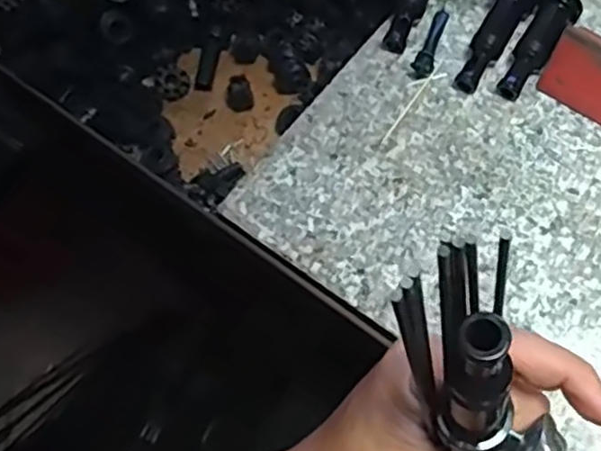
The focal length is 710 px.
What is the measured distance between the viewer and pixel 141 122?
44.0cm

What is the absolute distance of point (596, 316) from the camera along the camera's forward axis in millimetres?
318

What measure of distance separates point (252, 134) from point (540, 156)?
16.7cm

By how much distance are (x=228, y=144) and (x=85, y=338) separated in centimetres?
96.5

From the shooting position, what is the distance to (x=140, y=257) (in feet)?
4.282

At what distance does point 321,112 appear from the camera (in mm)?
394

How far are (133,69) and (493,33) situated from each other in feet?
0.700

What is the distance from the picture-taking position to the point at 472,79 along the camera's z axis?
374 millimetres

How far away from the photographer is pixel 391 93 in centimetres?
39.1

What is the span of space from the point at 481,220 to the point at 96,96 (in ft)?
0.782

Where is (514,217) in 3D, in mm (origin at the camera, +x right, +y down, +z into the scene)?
(108, -4, 345)

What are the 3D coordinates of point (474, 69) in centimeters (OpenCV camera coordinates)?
(9.5, -8.5, 37.3)

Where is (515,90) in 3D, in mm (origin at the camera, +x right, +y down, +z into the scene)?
(116, -73, 367)

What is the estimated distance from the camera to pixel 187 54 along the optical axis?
452mm

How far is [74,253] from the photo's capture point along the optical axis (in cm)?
127.9

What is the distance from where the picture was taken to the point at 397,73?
396mm

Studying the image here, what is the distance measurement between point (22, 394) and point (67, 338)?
105mm

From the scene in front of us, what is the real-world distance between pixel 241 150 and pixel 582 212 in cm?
19.6
